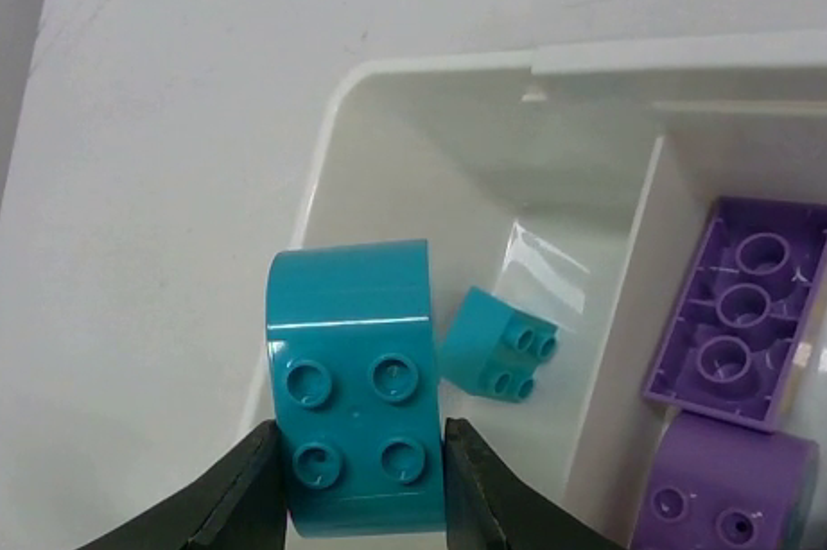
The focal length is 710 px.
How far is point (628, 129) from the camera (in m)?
0.172
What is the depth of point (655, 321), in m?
0.188
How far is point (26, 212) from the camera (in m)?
0.531
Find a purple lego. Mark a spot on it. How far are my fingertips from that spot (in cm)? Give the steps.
Where the fingertips would meet: pixel (367, 435), depth: about 14.9 cm
Purple lego: pixel (766, 253), depth: about 18.9 cm
Ahead = object depth - fingertip depth = 18.9 - 14.9 = 4.0 cm
Right of the fingertips: about 10.5 cm
Down from the fingertips: about -4.3 cm
Total distance = sqrt(ahead^2 + right^2 + down^2) = sqrt(4.0^2 + 10.5^2 + (-4.3)^2) = 12.0 cm
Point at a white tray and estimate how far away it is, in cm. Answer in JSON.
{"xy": [558, 172], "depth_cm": 21.5}
